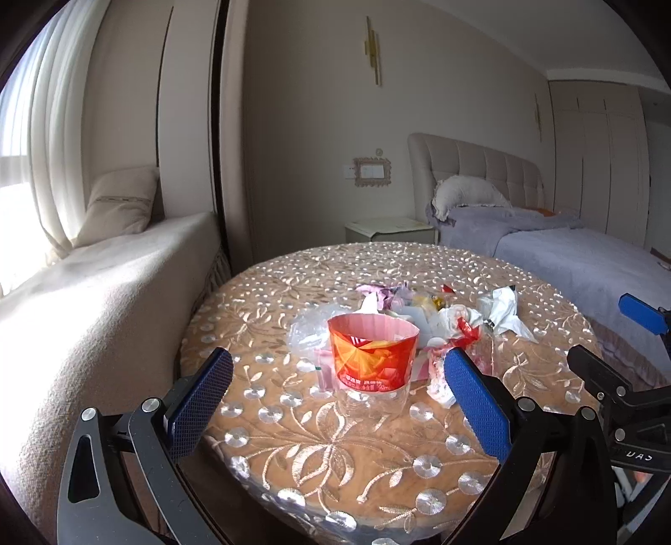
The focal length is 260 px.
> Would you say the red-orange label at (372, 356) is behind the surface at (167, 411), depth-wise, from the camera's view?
Yes.
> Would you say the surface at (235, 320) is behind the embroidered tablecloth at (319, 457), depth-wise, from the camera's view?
Yes.
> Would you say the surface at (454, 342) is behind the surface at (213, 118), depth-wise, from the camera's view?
No.
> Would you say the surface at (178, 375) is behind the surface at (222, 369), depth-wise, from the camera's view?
Yes.
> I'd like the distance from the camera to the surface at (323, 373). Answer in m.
0.271 m.
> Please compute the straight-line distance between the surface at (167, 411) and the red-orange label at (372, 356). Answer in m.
0.150 m.
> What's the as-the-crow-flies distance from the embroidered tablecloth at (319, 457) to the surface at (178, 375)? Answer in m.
0.215 m.
